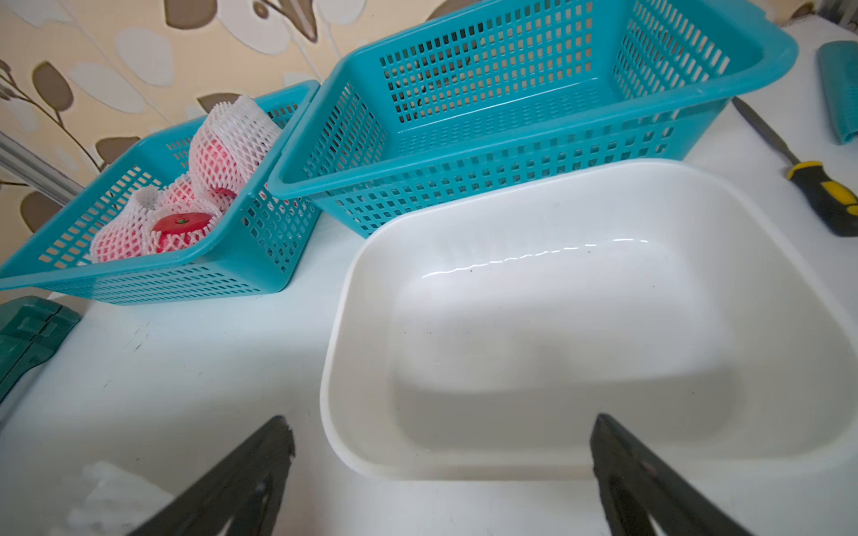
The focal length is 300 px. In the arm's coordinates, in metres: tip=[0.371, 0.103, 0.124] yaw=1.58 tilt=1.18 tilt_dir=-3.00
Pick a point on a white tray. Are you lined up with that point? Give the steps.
White tray: pixel (612, 289)
Going straight down, the gripper lands at: (495, 480)
Gap right in the image ~ 0.098 m
Gap up in the image ~ 0.105 m
Image right, in the arm's axes = (cos(yaw), sin(yaw)) = (cos(1.58), sin(1.58)) = (-0.009, 1.000)
Image up, in the arm's axes = (-sin(yaw), cos(yaw)) = (-1.000, -0.009)
Move = gap right * image right + gap up * image up = 0.098 * (-0.009, 1.000) + 0.105 * (-1.000, -0.009) = (-0.106, 0.097) m
Target = tip + move = (0.371, 0.103) + (-0.106, 0.097) = (0.265, 0.200) m
Distance to move = sqrt((-0.106)**2 + 0.097**2) = 0.144 m
Lined up (within 0.02 m)? 0.144 >= 0.02, so no
